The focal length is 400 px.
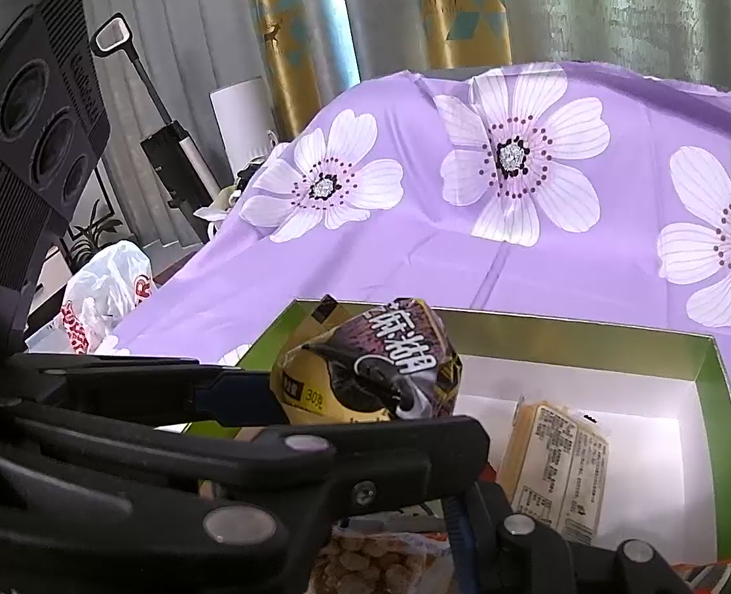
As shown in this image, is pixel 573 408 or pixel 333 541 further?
pixel 573 408

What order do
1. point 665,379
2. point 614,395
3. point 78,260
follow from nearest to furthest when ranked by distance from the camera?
point 665,379, point 614,395, point 78,260

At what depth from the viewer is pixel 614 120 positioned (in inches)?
13.67

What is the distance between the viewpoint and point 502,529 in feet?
0.22

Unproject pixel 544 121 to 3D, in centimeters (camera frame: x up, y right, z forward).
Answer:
(20.7, 19.9, 39.8)

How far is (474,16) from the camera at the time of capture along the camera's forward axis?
0.71m

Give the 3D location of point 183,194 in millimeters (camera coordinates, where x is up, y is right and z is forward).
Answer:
(362, -619, 1249)

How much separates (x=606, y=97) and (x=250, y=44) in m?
1.13

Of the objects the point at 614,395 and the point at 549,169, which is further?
the point at 549,169

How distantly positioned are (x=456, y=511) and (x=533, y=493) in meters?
0.10

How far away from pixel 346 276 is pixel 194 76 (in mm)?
1317

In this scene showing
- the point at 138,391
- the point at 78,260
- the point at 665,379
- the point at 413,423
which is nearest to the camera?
the point at 413,423

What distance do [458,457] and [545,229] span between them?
418 mm

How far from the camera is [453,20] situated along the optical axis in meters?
0.72

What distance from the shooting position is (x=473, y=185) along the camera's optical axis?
0.47 m

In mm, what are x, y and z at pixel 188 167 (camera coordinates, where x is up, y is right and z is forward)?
(445, -590, 1206)

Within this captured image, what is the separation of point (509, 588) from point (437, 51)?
992mm

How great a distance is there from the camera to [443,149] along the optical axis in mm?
482

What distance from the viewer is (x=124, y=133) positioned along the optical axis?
5.497 ft

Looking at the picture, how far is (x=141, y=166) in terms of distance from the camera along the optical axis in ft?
5.74

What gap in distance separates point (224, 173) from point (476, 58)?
0.96m

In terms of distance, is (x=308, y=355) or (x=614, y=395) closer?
(x=308, y=355)

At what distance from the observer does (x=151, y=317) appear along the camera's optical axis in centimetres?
44.0
